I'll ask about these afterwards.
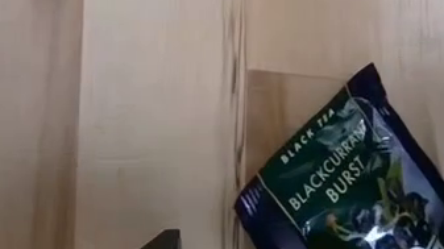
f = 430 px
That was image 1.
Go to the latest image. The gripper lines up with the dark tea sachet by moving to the right.
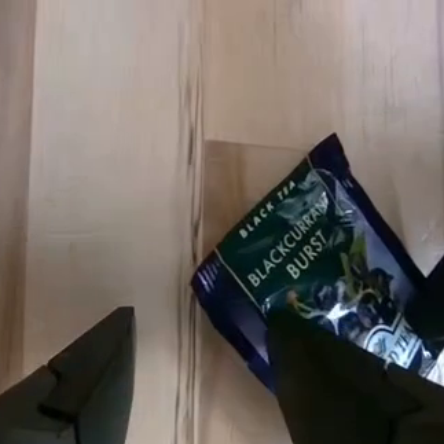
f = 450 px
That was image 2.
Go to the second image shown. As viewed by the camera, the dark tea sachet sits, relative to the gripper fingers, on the right.
